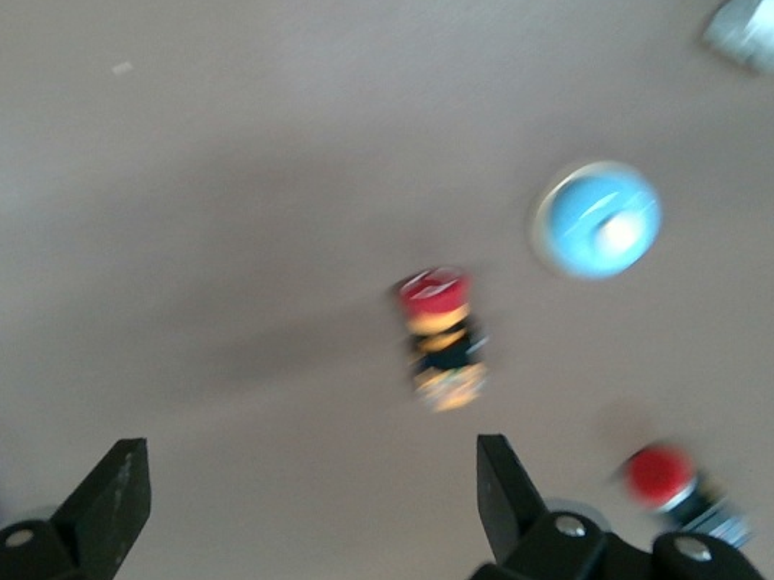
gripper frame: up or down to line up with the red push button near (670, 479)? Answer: Down
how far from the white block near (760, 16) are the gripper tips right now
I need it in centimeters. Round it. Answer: Approx. 29 centimeters
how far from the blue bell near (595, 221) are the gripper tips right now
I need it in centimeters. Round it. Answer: Approx. 21 centimeters
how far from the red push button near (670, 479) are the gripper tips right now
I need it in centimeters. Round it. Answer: Approx. 29 centimeters
